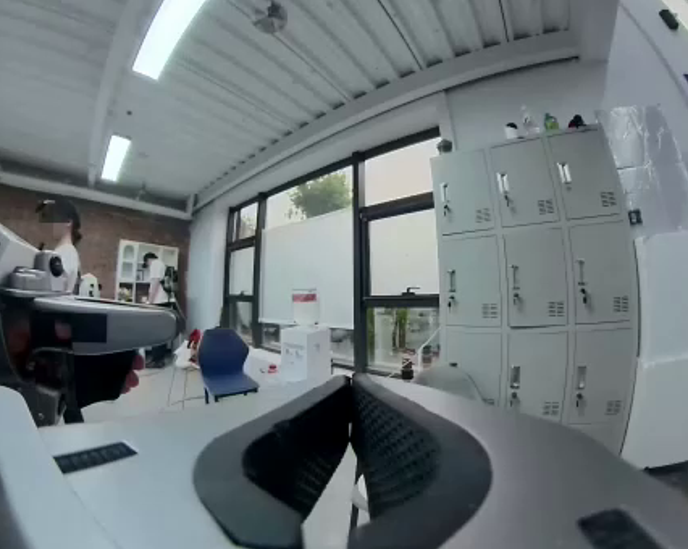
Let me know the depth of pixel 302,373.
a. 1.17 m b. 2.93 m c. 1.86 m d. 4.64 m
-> c. 1.86 m
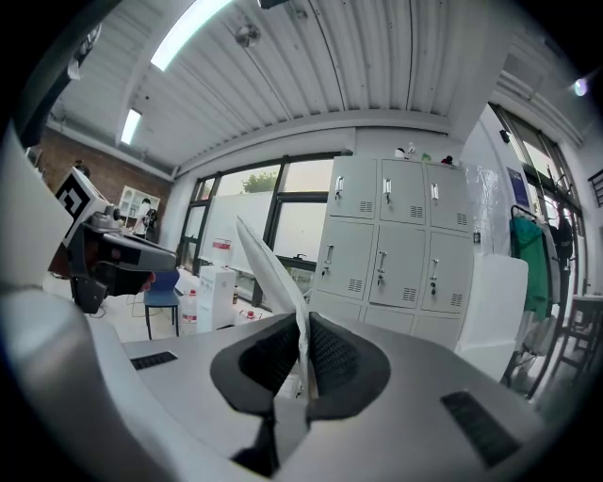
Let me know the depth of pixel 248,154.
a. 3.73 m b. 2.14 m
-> b. 2.14 m
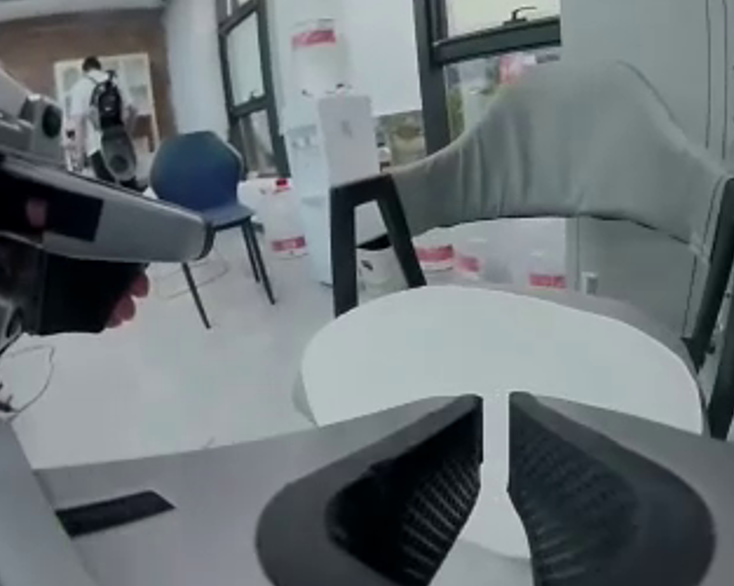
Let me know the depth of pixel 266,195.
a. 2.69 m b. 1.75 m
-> b. 1.75 m
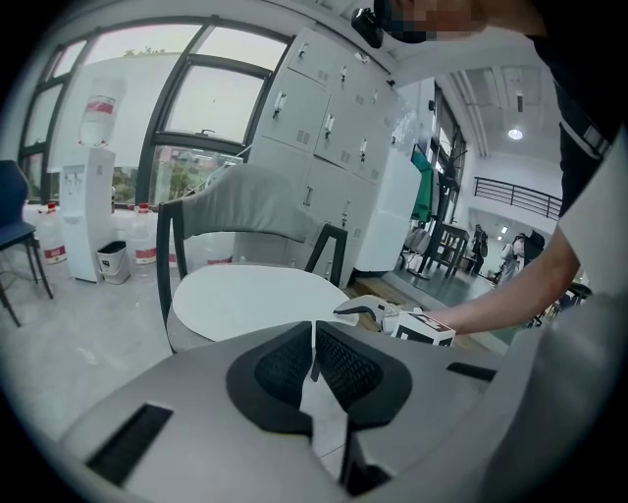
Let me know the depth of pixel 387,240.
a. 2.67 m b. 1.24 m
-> b. 1.24 m
